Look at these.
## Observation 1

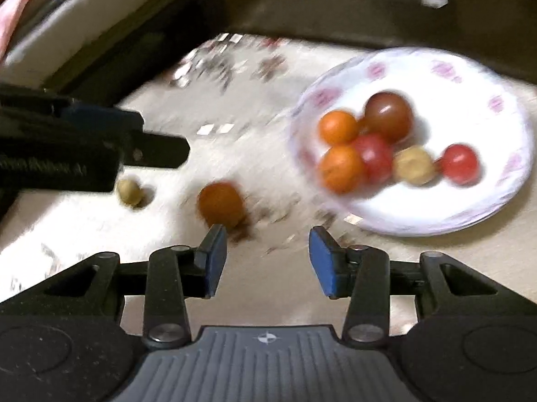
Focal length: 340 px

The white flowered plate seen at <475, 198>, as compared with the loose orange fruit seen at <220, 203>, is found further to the right in the image.
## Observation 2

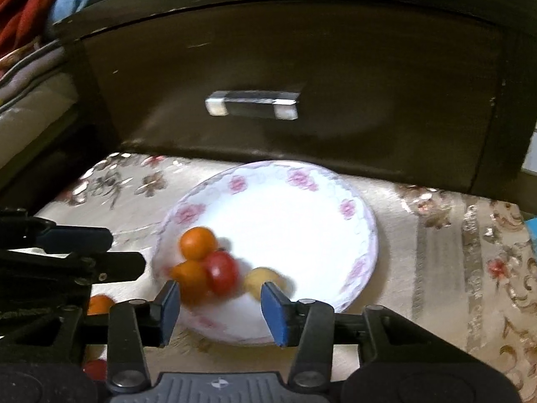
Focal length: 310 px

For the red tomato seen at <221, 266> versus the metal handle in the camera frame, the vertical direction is down.
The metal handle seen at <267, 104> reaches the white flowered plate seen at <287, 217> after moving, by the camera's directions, 1.9 cm to the right, 10.2 cm down and 1.1 cm forward.
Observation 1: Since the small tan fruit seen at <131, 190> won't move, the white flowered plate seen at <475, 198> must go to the left in the image to meet it.
